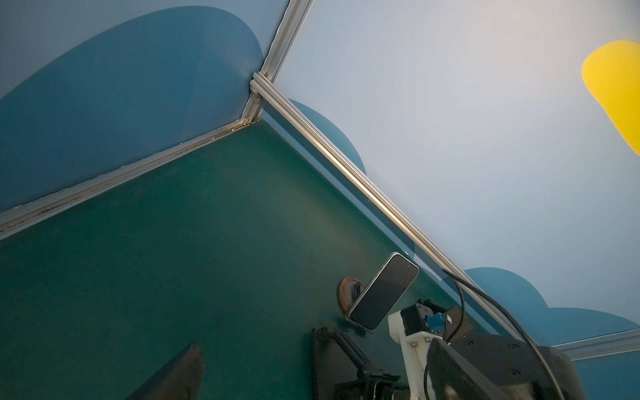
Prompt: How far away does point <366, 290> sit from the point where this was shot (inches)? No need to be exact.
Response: 15 inches.

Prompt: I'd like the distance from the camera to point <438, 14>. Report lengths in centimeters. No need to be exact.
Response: 42 centimeters.

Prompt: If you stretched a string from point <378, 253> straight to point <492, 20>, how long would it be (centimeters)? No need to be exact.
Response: 48 centimeters.

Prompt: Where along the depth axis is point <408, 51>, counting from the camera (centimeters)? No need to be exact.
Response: 46 centimeters.

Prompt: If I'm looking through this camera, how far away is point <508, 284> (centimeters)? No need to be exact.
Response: 64 centimeters.

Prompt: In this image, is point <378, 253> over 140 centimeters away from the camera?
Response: No.

